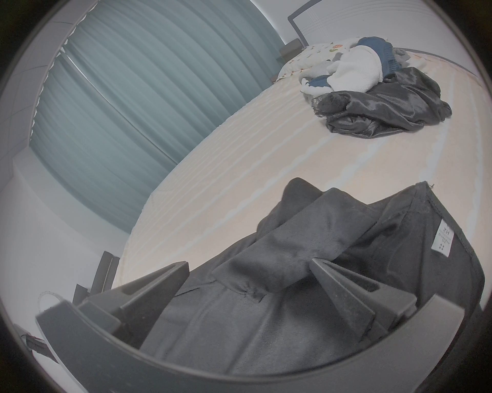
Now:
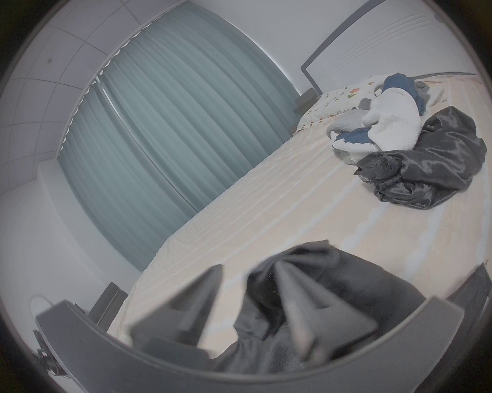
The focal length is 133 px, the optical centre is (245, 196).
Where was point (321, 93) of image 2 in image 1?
[307, 44]
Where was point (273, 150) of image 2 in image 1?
[253, 98]
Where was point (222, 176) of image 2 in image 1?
[200, 126]
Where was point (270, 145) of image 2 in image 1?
[249, 92]
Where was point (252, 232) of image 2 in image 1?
[226, 165]
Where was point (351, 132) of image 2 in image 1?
[315, 78]
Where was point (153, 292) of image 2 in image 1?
[144, 239]
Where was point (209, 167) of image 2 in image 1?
[186, 118]
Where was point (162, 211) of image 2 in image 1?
[142, 169]
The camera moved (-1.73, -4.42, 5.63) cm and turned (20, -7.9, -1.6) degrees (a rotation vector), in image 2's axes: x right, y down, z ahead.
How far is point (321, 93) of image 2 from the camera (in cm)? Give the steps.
In image 1: (307, 44)
Lens distortion: too large to triangulate
Depth by eye ≈ 88.5 cm
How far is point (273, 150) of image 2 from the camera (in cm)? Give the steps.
In image 1: (253, 98)
Lens distortion: too large to triangulate
Depth by eye ≈ 136.8 cm
